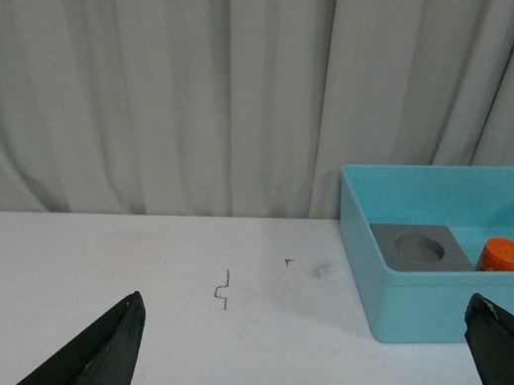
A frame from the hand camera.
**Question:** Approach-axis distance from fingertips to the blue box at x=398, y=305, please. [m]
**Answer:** 0.208 m

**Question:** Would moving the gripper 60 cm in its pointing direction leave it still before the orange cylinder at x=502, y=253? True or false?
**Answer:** false

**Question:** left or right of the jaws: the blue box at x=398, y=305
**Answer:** right

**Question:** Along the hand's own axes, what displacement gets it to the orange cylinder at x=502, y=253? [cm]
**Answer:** right 24.7 cm, then down 17.4 cm, then forward 26.1 cm

